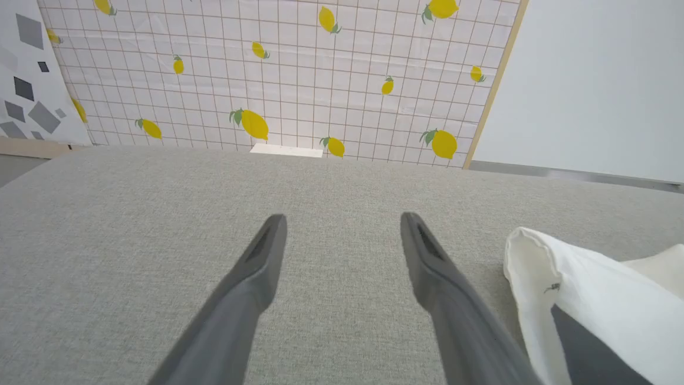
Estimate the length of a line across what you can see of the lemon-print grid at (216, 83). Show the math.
Physical span ≈ 118.7 cm
Edges: (68, 83), (492, 83)
Apparent span = 492 − 68 = 424 px
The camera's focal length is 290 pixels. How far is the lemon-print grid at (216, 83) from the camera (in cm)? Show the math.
Depth = focal length × physical span / apparent span = 290 × 118.7 / 424 = 81.2 cm
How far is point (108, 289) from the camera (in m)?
0.207
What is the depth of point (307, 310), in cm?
20.1
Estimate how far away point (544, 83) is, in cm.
90.2
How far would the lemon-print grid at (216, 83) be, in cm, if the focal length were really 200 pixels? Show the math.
Depth = focal length × physical span / apparent span = 200 × 118.7 / 424 = 56.0 cm
